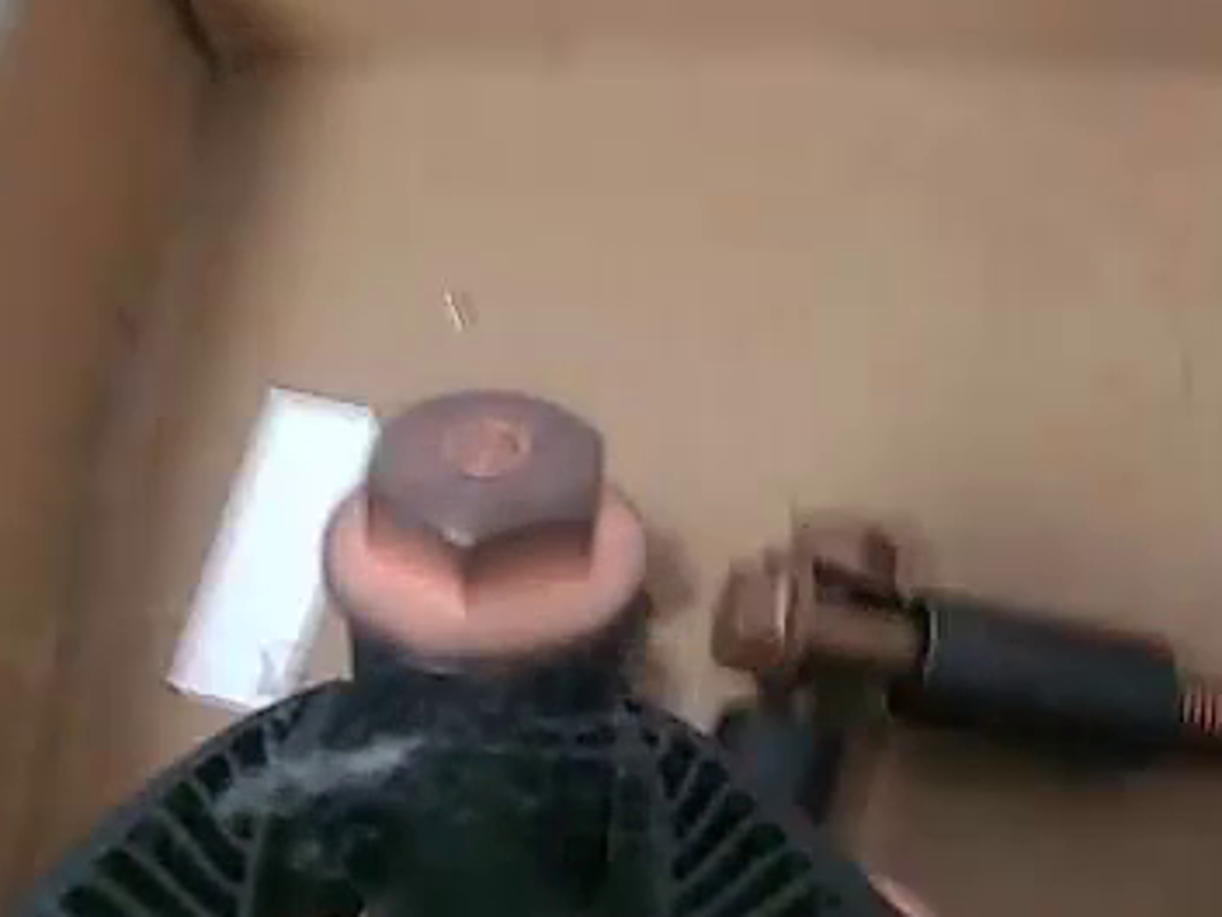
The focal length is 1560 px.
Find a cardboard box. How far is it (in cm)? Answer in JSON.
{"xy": [946, 133], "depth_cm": 26.8}
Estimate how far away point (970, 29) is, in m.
0.27
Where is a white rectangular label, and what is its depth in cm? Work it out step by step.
Location: (251, 620)
Opposite edges: (224, 702), (328, 400)
Span in pixels = √((328 − 224)² + (702 − 400)²) = 319 px
True span ≈ 5.1 cm
Distance from the camera = focal length × true span / span in pixels = 1560 × 5.1 / 319 = 24.9 cm
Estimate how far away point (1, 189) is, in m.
0.22
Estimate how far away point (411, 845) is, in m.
0.12
